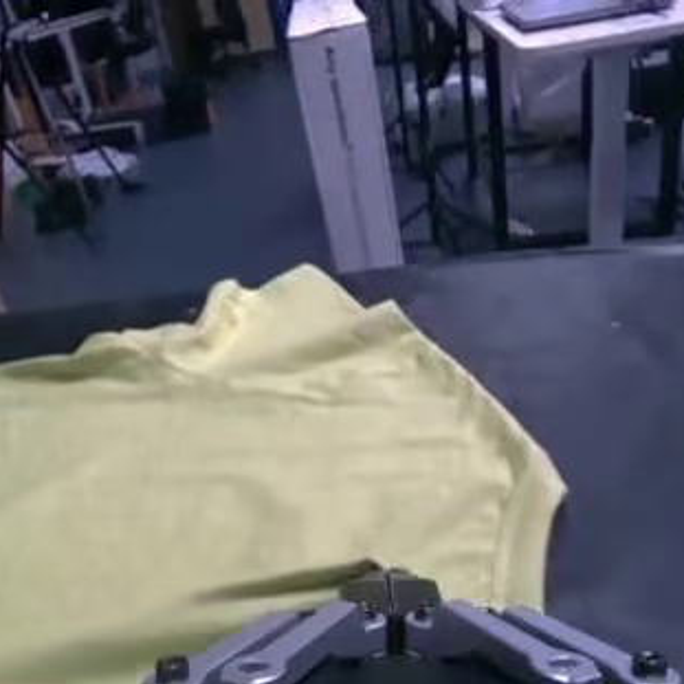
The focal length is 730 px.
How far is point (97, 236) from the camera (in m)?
3.37
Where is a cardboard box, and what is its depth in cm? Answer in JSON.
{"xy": [331, 42], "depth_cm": 101.1}
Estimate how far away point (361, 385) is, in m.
0.40
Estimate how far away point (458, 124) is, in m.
3.55
